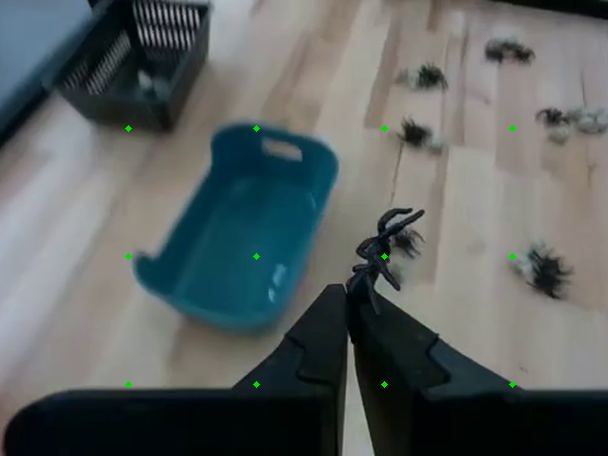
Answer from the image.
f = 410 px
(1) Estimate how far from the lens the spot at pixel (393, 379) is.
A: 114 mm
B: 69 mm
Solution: B
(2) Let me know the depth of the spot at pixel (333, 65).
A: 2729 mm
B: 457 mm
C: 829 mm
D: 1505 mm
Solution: B
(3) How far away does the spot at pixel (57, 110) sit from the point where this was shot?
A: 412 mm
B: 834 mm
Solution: A
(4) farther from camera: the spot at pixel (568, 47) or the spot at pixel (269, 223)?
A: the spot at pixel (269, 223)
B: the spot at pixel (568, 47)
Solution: B
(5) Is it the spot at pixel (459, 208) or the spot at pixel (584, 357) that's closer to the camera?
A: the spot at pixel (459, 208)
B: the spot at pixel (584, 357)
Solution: B
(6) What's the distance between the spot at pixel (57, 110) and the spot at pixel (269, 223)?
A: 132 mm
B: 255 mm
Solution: B
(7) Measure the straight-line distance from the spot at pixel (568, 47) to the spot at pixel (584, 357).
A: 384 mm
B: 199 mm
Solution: A
